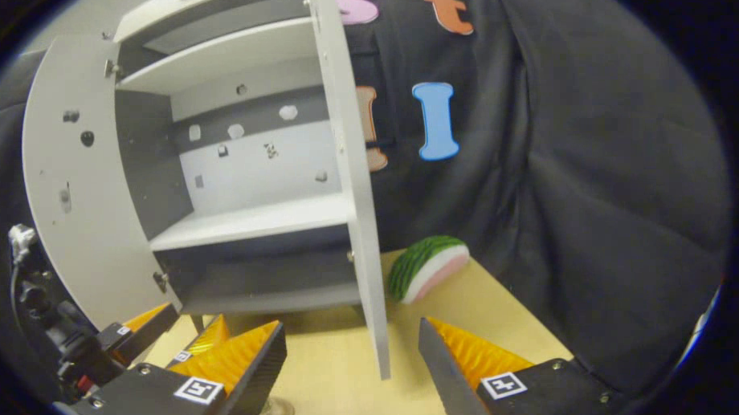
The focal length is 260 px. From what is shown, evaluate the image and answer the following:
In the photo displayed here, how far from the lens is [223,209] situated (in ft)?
2.208

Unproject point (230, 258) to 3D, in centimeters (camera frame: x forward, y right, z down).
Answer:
(70.7, -43.7, 17.8)

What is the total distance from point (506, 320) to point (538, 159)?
669 mm

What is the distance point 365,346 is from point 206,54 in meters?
0.837

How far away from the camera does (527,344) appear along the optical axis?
1.362 ft

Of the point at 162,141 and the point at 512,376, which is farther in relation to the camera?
the point at 162,141

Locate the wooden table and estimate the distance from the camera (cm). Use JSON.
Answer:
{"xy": [348, 398], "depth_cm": 36.8}

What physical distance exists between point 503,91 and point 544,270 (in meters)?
0.832

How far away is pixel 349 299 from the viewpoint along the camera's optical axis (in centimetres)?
52.2

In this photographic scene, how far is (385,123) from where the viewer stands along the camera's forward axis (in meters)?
0.732

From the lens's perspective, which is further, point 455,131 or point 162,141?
point 455,131

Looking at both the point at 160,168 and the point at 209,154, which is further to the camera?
the point at 209,154

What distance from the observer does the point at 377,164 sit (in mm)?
774

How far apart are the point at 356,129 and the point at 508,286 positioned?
1.256 meters

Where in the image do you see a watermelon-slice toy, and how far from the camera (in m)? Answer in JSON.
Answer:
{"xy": [429, 266], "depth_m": 0.597}

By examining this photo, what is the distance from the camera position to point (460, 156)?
81.1 cm

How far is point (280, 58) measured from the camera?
0.559 metres

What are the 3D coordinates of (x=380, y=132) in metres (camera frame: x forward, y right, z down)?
(0.741, 0.035, -0.255)

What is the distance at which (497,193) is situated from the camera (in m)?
0.883
